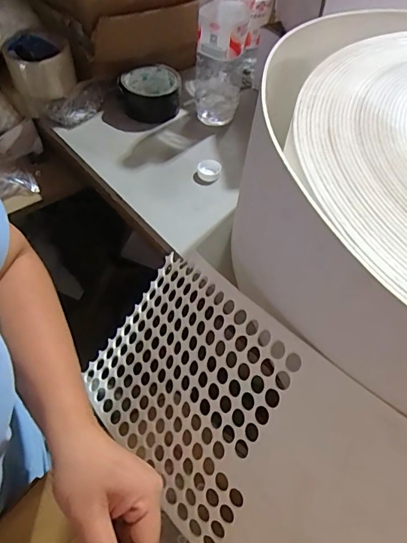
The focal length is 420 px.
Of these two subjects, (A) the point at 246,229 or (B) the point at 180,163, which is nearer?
(A) the point at 246,229

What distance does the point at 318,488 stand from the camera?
0.999ft

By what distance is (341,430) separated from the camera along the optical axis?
0.977ft

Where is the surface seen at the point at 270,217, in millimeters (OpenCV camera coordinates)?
(54, -44, 343)

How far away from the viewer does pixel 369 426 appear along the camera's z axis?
286 millimetres

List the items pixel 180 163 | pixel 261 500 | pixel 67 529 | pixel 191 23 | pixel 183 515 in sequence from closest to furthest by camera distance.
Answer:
pixel 261 500 < pixel 183 515 < pixel 67 529 < pixel 180 163 < pixel 191 23

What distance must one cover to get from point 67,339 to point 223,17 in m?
0.466

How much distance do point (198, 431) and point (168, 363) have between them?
0.253 feet

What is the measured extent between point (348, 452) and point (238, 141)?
48.5cm

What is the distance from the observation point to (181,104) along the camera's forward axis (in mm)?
706

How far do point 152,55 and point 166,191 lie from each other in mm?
296

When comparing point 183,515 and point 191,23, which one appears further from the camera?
point 191,23

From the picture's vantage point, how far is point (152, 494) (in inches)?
11.87

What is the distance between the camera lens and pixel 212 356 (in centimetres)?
38.4

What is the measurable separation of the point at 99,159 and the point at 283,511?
19.02 inches

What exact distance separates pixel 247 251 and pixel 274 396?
0.145 m

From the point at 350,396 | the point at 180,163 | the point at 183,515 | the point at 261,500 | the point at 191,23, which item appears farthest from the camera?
the point at 191,23

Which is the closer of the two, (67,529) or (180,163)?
(67,529)

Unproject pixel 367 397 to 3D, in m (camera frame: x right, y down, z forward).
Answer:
(0.111, 0.086, 0.288)

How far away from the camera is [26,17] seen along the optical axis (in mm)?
634

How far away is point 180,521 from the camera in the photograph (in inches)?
14.54

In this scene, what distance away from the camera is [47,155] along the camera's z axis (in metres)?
0.693

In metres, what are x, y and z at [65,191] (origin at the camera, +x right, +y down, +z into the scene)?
(-0.216, -0.127, 0.666)
